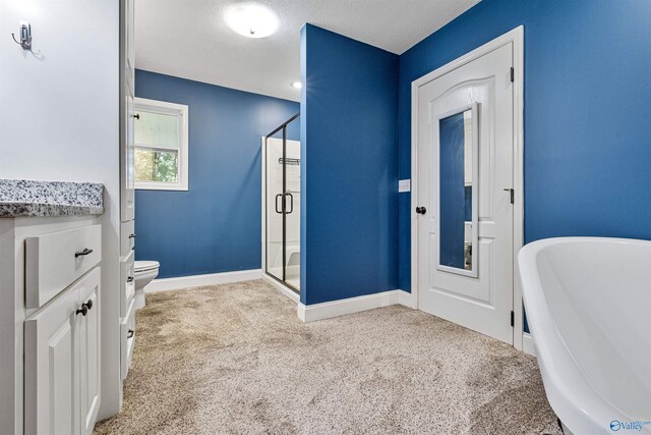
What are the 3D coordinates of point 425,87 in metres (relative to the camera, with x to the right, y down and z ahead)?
(0.87, -1.13, 2.55)

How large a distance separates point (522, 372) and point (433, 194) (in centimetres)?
137

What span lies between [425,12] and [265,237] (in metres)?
2.84

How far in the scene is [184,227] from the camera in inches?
132

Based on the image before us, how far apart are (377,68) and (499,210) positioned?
168cm

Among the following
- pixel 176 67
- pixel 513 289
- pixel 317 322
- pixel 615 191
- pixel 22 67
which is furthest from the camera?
pixel 176 67

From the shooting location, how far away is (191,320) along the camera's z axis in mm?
2316

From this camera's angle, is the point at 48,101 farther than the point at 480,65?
No

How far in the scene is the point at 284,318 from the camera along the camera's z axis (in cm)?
240

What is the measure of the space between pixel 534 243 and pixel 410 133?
5.48 ft

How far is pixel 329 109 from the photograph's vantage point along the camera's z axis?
2.45 meters

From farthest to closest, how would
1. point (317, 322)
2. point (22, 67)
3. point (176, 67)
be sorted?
point (176, 67) → point (317, 322) → point (22, 67)

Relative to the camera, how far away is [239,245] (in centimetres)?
367

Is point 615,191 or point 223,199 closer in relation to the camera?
point 615,191

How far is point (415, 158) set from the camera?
2.65 m

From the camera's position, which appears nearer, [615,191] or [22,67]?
[22,67]

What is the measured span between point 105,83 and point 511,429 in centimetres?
212

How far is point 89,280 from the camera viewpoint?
99cm

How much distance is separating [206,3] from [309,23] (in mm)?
777

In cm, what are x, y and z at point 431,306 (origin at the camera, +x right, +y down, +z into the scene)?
(91, 75, 250)

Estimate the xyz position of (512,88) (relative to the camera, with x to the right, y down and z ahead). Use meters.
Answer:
(1.22, -0.84, 1.91)

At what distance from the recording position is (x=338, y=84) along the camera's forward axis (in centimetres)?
250

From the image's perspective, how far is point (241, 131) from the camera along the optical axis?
12.1 feet
